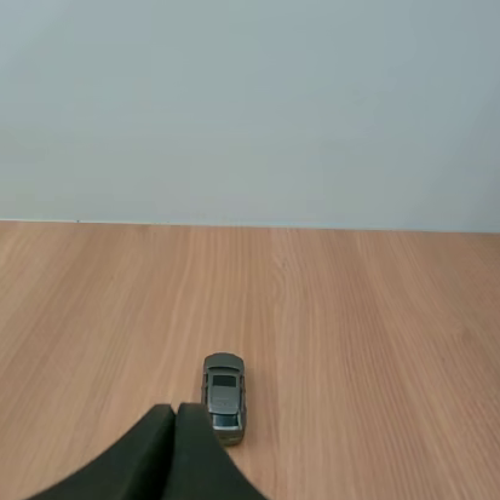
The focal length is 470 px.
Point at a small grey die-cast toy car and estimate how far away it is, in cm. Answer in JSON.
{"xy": [222, 375], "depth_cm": 28.0}
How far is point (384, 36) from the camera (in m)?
0.384
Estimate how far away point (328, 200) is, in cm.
47.0
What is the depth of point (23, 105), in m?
0.428
